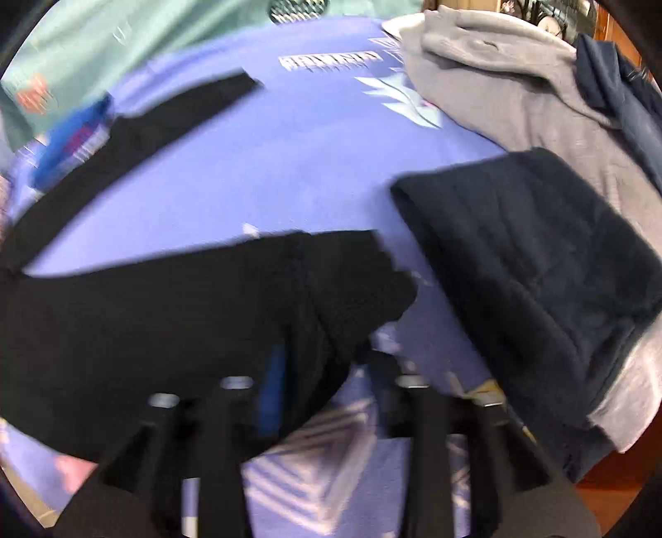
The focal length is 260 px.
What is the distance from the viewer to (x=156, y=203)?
0.201m

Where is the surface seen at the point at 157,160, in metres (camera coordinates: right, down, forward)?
(-0.202, -0.130, 0.231)

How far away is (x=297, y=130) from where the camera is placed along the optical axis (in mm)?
237

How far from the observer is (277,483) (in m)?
0.098

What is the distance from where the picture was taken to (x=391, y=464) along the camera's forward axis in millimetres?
102

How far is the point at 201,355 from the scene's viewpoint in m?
0.133

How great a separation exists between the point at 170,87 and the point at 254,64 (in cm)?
15.8

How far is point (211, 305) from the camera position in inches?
5.88

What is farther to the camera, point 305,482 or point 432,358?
point 432,358

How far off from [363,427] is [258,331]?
0.260 ft

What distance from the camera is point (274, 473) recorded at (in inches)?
3.98

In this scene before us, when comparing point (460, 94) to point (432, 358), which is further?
point (460, 94)

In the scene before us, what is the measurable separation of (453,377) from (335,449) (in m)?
0.076

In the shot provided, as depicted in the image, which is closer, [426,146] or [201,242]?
[201,242]

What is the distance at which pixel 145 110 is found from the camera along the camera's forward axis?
0.281m

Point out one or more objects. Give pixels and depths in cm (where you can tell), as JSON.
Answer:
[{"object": "pants", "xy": [166, 311], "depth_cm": 14.7}, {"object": "folded dark navy garment", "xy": [538, 269]}, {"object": "grey garment", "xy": [517, 83]}]

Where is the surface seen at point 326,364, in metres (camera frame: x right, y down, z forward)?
(-0.001, 0.047, 0.120)

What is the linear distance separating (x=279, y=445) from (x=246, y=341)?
6.3 cm
